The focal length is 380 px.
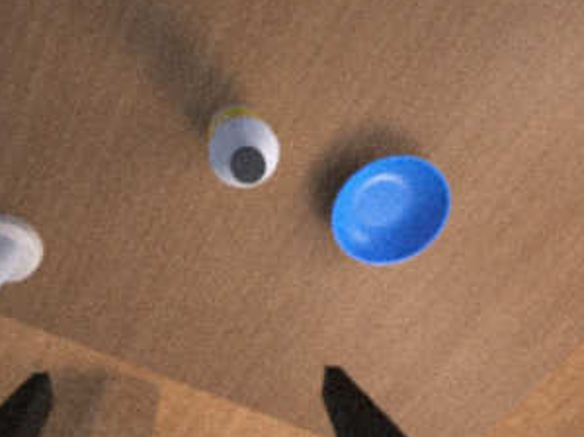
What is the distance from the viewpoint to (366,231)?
53.2 centimetres

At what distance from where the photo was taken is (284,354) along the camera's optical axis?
59.5 centimetres

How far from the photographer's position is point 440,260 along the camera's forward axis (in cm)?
58.0

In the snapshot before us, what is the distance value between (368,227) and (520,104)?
22.4 cm

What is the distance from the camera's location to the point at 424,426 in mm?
717

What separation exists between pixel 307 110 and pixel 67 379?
5.283 feet

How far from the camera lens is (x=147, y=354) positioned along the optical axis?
1.788 feet

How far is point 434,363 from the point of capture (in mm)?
660

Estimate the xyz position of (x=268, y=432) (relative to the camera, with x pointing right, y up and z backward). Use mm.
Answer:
(-131, -990, -1786)

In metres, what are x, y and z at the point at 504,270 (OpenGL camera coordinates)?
(0.286, -0.072, -0.609)

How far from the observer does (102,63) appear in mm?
379

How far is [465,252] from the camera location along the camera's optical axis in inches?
22.96
